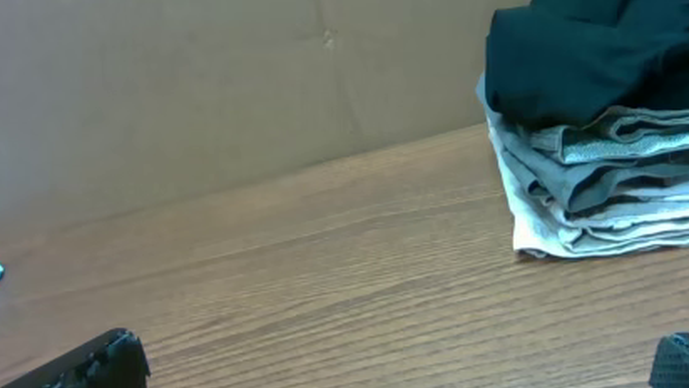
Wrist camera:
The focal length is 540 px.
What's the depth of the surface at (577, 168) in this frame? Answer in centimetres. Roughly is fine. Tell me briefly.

Around 34 centimeters.

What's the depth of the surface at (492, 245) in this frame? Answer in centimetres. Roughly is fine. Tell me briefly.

Around 42 centimeters.

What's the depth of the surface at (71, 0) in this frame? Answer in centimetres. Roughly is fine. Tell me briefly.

Around 59 centimeters.

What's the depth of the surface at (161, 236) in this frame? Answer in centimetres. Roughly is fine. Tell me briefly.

Around 63 centimeters.

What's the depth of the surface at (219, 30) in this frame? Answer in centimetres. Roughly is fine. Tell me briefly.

Around 59 centimeters.

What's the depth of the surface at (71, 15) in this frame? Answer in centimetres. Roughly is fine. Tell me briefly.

Around 60 centimeters.

